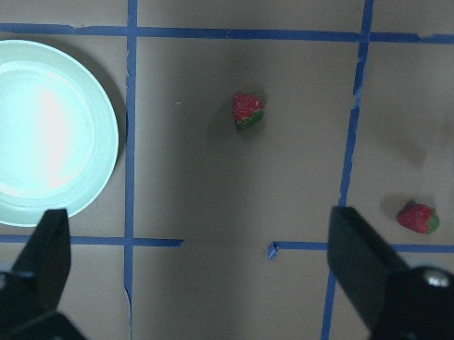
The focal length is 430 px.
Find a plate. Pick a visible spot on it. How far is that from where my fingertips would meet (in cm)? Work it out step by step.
Where the fingertips would meet: pixel (198, 221), depth ≈ 15.9 cm
Plate: pixel (22, 131), depth ≈ 46.3 cm
Ahead = object depth − fingertip depth = 46.3 − 15.9 = 30.4 cm
Right of the fingertips ≈ -16.6 cm
Down from the fingertips ≈ -2.3 cm
Total distance = √(ahead² + right² + down²) = √(30.4² + (-16.6)² + (-2.3)²) = 34.7 cm
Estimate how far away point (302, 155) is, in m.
0.470
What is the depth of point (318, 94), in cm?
45.6
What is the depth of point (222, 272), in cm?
50.3
